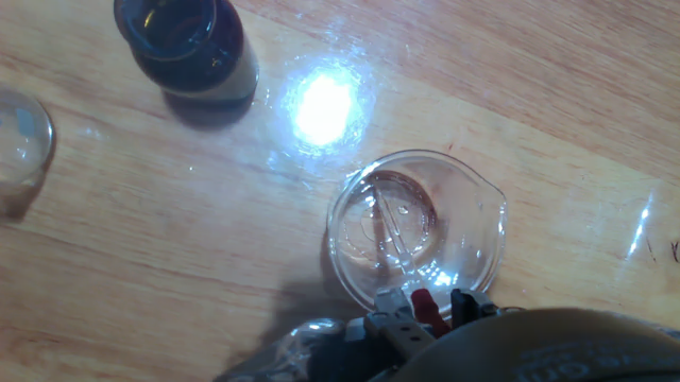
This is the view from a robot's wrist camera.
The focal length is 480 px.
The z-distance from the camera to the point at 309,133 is 31.4 cm.
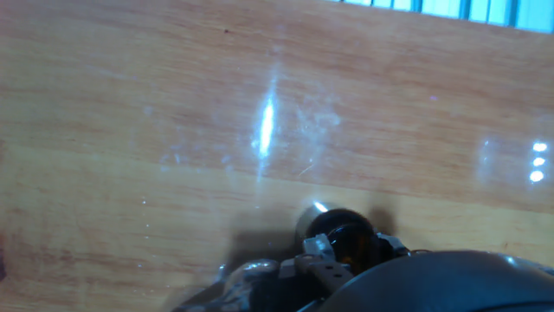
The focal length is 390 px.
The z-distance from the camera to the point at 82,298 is 33.3 cm.
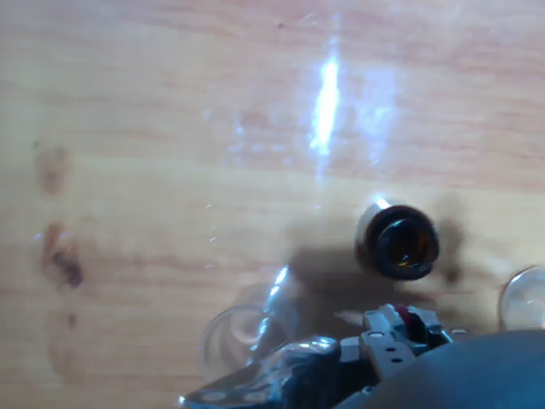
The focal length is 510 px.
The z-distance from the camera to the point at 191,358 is 46.6 cm.
